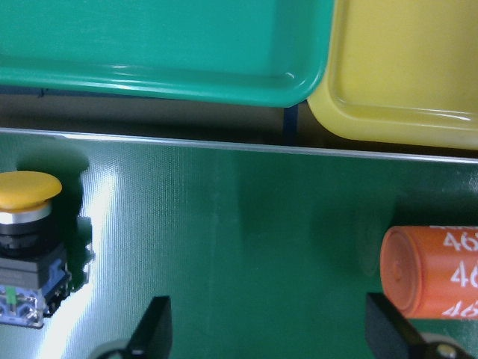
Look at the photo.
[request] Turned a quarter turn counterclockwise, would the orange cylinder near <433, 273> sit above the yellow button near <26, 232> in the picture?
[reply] yes
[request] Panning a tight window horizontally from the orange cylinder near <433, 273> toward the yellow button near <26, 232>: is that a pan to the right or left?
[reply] left
